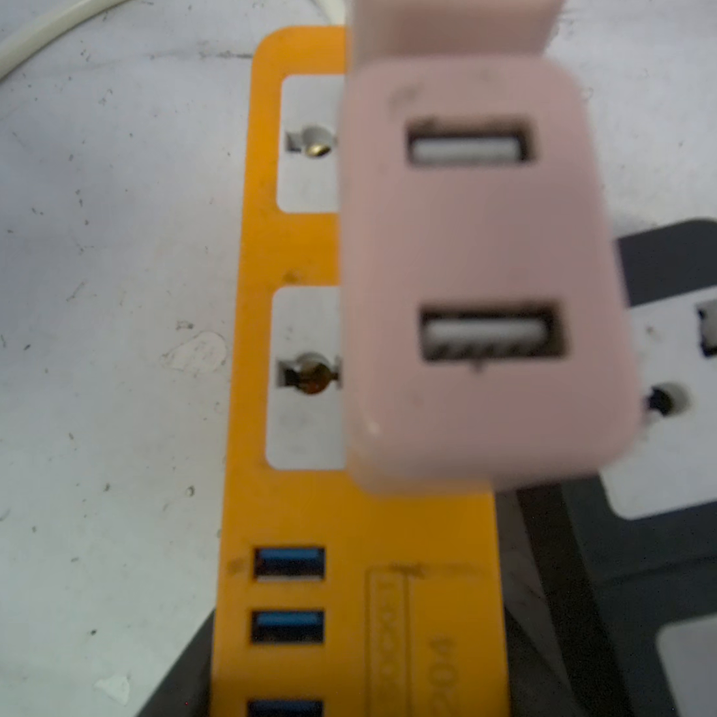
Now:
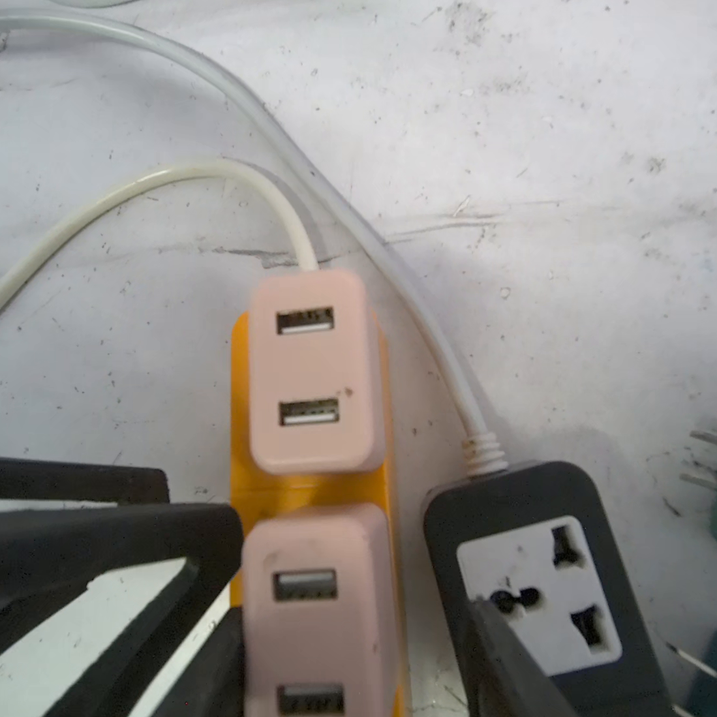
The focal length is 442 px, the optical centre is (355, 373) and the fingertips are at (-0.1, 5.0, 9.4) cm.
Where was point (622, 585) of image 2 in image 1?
out of view
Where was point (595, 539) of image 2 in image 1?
out of view
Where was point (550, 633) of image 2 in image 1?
[699, 445]
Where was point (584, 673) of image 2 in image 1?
out of view
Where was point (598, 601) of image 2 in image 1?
out of view
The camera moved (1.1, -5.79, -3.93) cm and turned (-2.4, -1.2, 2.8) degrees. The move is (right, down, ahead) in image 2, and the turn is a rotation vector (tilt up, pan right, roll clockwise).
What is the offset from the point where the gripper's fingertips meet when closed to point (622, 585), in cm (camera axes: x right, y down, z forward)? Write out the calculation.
Same point in image 1: out of view, so can't triangulate
Estimated depth ≈ 11.4 cm
Right of the camera ≈ 6.9 cm
Down from the camera ≈ 5.1 cm
Offset = (right, down, depth) - fingertips = (6.9, 5.1, 11.4) - (-0.1, 5.0, 9.4) = (7.0, 0.1, 2.0) cm
Between the fingers? no
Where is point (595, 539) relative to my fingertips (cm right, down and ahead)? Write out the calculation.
Same point in image 1: out of view, so can't triangulate
Estimated depth ≈ 11.7 cm
Right of the camera ≈ 6.4 cm
Down from the camera ≈ 4.1 cm
Offset = (right, down, depth) - fingertips = (6.4, 4.1, 11.7) - (-0.1, 5.0, 9.4) = (6.5, -0.9, 2.3) cm
Between the fingers? no
